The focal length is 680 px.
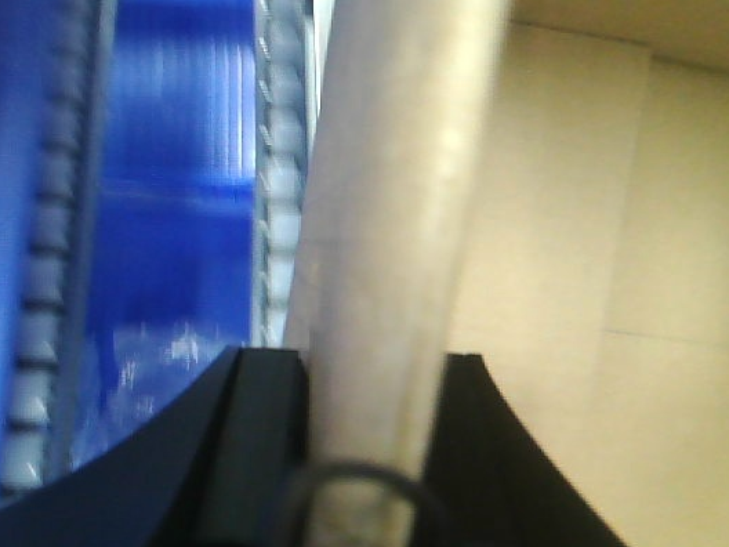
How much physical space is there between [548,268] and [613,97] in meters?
0.09

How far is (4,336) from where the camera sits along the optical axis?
298mm

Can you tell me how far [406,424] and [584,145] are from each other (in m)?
0.27

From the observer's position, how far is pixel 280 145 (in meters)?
0.45

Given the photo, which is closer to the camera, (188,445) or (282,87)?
(188,445)

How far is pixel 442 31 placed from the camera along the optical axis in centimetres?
7.6

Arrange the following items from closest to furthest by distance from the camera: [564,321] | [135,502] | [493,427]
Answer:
[135,502]
[493,427]
[564,321]

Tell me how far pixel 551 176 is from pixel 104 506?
283mm

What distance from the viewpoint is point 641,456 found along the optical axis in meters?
0.33

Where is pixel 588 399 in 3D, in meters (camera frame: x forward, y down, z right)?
(0.325, 0.059, 0.104)

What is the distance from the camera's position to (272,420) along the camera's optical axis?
0.09m

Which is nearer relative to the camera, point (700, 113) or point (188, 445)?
point (188, 445)

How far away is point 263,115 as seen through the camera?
1.517 feet

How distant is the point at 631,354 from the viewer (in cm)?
32.9

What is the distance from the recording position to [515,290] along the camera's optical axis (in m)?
0.32

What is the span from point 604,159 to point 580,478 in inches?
5.85

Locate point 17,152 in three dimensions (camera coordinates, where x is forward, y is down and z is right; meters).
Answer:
(0.336, -0.060, -0.173)

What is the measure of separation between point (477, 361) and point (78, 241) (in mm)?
360

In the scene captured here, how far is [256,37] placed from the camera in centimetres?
49.0

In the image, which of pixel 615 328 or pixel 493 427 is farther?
pixel 615 328

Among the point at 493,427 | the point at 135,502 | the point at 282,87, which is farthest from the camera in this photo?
the point at 282,87

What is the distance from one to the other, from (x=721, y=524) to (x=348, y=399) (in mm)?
313

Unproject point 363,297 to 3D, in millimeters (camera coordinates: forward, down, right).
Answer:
(81, 3, 0)
